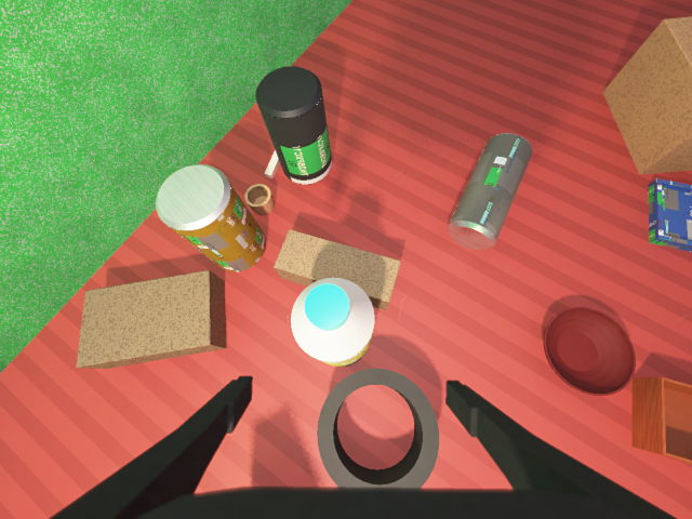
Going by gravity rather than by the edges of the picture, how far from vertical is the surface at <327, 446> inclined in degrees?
~90°.

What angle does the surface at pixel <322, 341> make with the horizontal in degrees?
~56°.

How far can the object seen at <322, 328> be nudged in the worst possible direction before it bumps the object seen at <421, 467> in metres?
~0.010 m.

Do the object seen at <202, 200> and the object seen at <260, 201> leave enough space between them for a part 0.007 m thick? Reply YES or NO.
YES.

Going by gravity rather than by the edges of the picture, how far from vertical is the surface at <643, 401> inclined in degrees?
~0°.

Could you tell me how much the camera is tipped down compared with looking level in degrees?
~70°.

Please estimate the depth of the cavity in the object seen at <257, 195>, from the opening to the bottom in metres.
~0.021 m.

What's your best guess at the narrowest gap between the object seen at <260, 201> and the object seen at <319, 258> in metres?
~0.054 m.

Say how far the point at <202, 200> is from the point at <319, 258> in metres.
~0.124 m.

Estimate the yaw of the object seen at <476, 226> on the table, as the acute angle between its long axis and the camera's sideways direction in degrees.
~62°.

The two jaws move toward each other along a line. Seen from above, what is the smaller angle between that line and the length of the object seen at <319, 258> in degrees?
~17°.

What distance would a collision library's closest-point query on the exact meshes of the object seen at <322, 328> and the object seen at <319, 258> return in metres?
~0.007 m.

